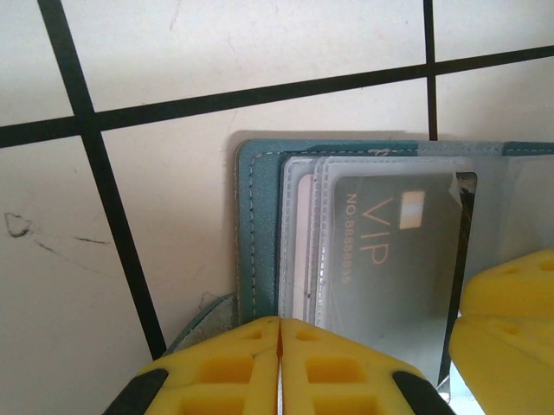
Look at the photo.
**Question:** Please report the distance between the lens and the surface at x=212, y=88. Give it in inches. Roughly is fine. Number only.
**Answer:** 3

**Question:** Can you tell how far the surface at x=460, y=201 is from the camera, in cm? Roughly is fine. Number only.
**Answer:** 11

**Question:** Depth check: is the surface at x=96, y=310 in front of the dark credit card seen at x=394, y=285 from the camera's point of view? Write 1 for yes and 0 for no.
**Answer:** 1

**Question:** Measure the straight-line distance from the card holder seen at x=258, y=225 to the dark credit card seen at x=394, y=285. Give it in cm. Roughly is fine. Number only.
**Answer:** 5

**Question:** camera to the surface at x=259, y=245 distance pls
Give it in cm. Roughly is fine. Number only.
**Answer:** 9

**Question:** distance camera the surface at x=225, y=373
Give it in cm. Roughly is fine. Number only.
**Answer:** 7

